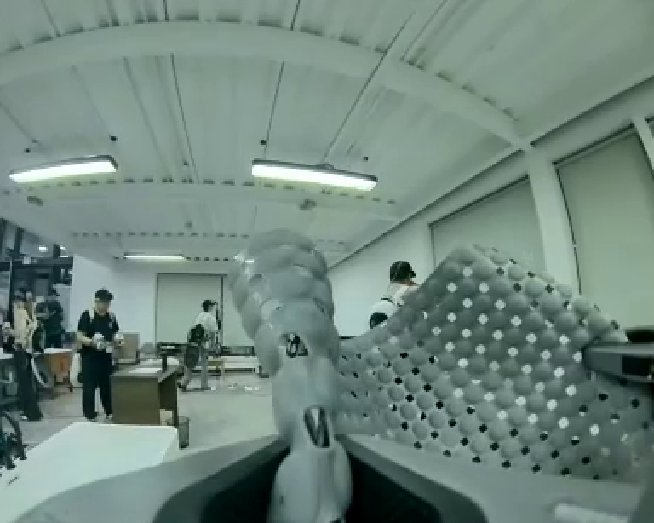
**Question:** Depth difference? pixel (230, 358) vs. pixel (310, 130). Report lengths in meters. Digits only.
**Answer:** 2.63

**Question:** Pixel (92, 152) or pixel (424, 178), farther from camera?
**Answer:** pixel (424, 178)

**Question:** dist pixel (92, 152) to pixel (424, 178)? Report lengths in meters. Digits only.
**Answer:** 3.60

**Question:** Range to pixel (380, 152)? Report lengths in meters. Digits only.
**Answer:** 2.53

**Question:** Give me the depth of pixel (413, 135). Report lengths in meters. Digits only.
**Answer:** 2.28

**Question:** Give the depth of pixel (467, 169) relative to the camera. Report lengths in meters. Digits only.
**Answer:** 2.50

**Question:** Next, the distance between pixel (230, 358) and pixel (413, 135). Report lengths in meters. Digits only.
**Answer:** 4.93

